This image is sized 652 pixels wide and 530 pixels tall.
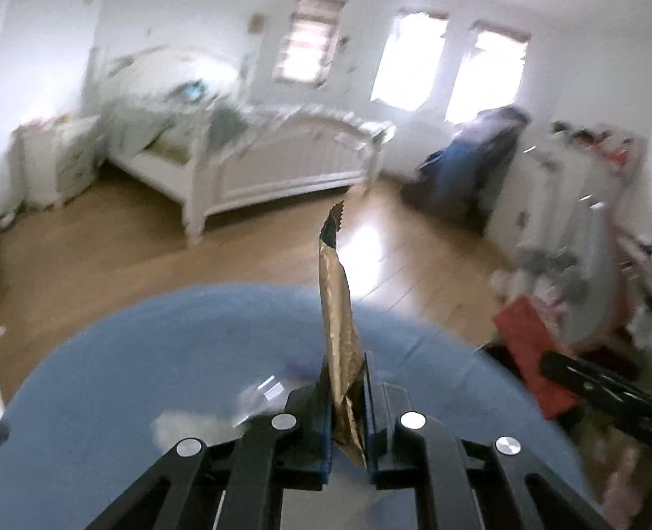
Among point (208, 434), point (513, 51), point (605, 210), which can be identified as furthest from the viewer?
point (513, 51)

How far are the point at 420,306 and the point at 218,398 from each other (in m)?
1.36

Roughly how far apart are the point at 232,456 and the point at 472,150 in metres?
2.91

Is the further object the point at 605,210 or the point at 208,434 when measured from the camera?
the point at 605,210

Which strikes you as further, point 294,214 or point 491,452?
point 294,214

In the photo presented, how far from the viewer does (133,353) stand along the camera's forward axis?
0.25m

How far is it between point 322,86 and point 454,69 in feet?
5.87

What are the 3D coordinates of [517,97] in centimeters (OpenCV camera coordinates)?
(200.9, -187.8, 249.3)

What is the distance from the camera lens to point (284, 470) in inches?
2.54

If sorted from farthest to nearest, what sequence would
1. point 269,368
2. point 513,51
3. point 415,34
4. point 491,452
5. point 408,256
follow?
point 415,34 → point 513,51 → point 408,256 → point 269,368 → point 491,452

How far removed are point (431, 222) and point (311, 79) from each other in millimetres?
2720

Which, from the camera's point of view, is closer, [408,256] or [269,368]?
[269,368]

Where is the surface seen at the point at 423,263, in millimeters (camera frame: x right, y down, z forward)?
(619, -15, 1898)

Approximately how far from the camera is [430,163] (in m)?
2.75

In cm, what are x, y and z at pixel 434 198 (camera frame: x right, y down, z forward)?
(101.3, -63.5, 272.9)

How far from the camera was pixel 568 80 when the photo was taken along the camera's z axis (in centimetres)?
195.0

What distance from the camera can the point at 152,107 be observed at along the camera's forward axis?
1764 millimetres

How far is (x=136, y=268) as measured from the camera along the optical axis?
50.33 inches

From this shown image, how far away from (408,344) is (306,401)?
26.8 centimetres

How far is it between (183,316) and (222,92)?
3756mm

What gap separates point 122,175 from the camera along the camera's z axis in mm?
2272

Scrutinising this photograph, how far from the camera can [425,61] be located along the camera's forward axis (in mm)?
3084

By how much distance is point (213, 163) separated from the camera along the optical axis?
1367mm
